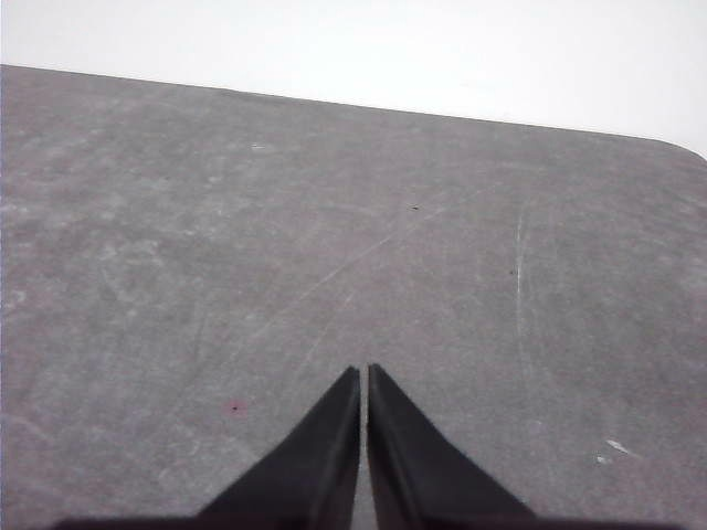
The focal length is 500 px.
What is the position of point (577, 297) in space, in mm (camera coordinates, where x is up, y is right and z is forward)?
(-25, 155, 363)

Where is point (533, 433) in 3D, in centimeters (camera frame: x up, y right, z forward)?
(-8.7, 8.7, 25.8)

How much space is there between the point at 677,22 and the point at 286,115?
1.647ft

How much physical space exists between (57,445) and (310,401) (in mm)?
116

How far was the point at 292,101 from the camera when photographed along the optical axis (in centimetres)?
68.7

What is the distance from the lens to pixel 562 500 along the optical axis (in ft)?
0.750

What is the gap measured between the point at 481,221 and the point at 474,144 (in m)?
0.204

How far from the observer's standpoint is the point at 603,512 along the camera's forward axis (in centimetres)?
22.5

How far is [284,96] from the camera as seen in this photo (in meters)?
0.704

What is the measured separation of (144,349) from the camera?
0.279 m

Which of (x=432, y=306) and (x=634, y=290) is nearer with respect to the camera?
(x=432, y=306)

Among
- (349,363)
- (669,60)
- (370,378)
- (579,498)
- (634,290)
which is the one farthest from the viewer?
(669,60)

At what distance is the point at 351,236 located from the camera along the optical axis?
1.322ft

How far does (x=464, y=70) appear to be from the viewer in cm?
67.1

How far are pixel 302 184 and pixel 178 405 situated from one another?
0.884 ft

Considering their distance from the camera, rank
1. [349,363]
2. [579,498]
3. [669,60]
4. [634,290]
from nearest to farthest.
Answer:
[579,498], [349,363], [634,290], [669,60]

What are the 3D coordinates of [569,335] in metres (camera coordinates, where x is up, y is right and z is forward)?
(-0.047, 0.134, 0.326)

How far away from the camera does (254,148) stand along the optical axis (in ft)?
1.761

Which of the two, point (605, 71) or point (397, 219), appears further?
point (605, 71)

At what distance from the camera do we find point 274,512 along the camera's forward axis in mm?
67

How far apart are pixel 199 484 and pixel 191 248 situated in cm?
19.1

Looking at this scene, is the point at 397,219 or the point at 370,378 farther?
the point at 397,219

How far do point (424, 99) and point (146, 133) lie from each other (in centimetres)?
36.5
